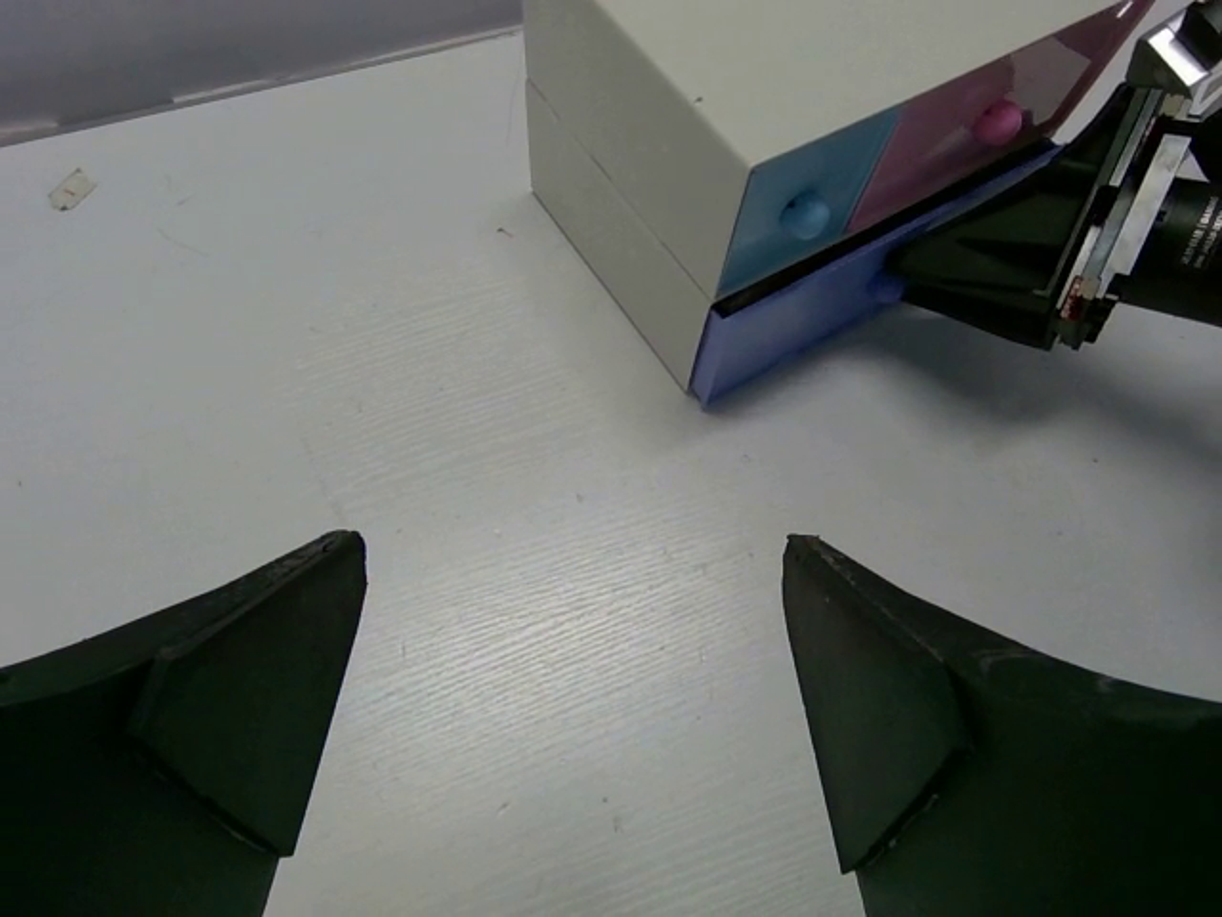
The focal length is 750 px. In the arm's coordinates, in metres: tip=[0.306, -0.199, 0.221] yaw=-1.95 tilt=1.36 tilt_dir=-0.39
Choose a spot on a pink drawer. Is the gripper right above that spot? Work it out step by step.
Pink drawer: at (1016, 100)
Going straight down, the gripper lands at: (554, 718)
Gap right in the image ≈ 0.198 m
Gap up in the image ≈ 0.250 m
Image right, in the arm's axes = (cos(yaw), sin(yaw)) = (cos(-1.95), sin(-1.95)) = (-0.370, -0.929)
Image up, in the arm's axes = (-sin(yaw), cos(yaw)) = (0.929, -0.370)
Move = gap right * image right + gap up * image up = 0.198 * (-0.370, -0.929) + 0.250 * (0.929, -0.370) = (0.159, -0.276) m
New position = tip + move = (0.306, -0.199) + (0.159, -0.276) = (0.465, -0.475) m
Distance to move = sqrt(0.159^2 + (-0.276)^2) = 0.319 m
Lined up (within 0.02 m)? 0.319 >= 0.02, so no
